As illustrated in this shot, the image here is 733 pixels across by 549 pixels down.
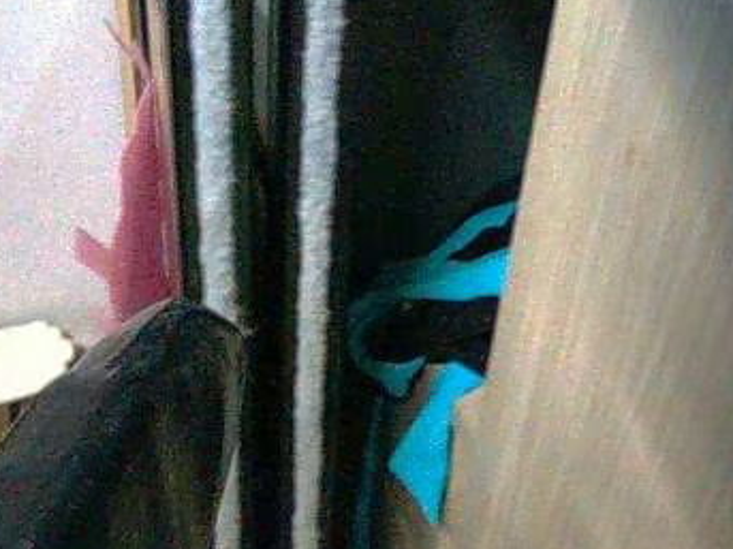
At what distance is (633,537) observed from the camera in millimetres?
528

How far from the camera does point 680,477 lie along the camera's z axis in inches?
20.00

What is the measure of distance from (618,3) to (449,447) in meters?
0.262

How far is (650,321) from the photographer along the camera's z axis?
43.5 cm

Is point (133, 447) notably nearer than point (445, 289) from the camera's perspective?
Yes

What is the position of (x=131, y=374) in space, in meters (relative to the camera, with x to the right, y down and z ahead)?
(-0.020, 0.009, 0.078)

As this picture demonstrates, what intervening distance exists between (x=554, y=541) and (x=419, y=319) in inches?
6.38

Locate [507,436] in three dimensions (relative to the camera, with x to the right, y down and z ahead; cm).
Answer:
(7.5, 8.6, 45.3)

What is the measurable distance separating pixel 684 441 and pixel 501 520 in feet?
0.389

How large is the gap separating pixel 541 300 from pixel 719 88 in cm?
12.5

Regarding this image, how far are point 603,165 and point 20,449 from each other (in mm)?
344

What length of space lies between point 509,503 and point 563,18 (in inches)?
10.57

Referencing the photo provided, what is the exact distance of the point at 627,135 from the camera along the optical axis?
0.375m

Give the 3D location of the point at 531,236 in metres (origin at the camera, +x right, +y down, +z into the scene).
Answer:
(0.076, -0.018, 0.394)

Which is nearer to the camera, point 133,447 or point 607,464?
point 133,447

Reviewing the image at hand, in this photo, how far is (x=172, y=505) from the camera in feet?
0.261

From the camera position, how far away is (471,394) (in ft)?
1.524

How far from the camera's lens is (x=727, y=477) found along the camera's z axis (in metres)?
0.521

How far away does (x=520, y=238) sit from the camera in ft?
1.299

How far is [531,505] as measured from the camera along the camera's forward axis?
1.594 ft

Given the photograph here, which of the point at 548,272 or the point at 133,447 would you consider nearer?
the point at 133,447
